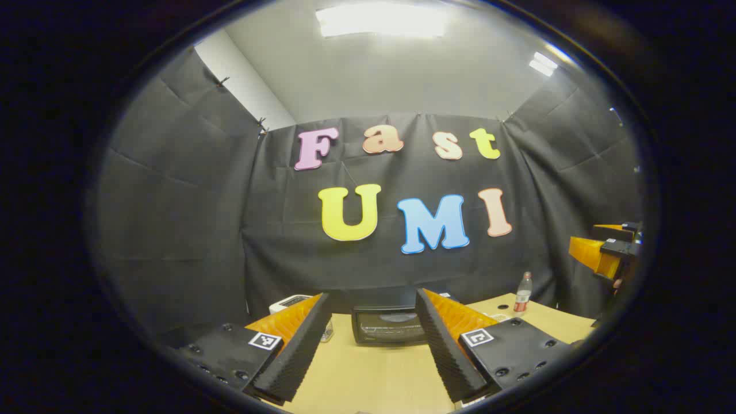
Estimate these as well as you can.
depth to the black electric oven seen at (388,325) - 50 centimetres
nearer item, point (390,345) vs point (307,125) - point (390,345)
nearest pick (point (341,102), point (257,100)) - point (257,100)
Euclidean point (257,100)–point (257,171) - 134 centimetres
viewer distance to point (317,192) - 105 centimetres
